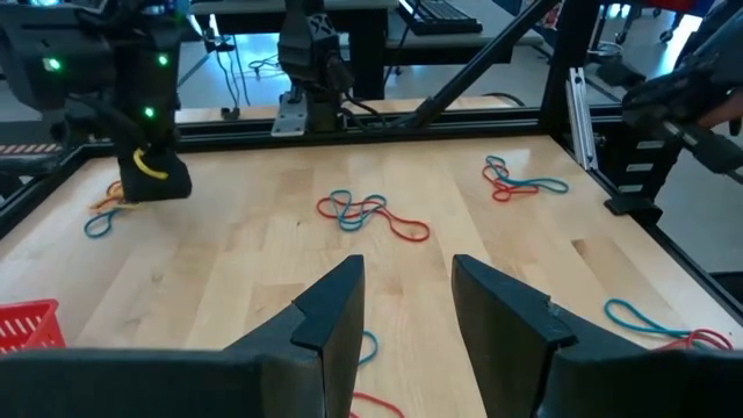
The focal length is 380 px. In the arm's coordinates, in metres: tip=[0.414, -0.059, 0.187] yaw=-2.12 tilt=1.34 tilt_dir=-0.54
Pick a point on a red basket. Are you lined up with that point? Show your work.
Red basket: pixel (29, 325)
Spot straight below the gripper: below the picture
Error right in the picture ~ -0.274 m
Error up in the picture ~ 0.107 m
Picture right, in the arm's axes = (cos(yaw), sin(yaw)) = (cos(-2.12), sin(-2.12)) = (-0.522, -0.853)
Picture up, in the arm's axes = (-sin(yaw), cos(yaw)) = (0.853, -0.522)
Move = error right * picture right + error up * picture up = -0.274 * (-0.522, -0.853) + 0.107 * (0.853, -0.522) = (0.234, 0.178) m
New position = tip + move = (0.414, -0.059) + (0.234, 0.178) = (0.648, 0.119) m
Length of the move = sqrt(0.234**2 + 0.178**2) = 0.294 m
Lined up (within 0.02 m)? 0.294 >= 0.02, so no
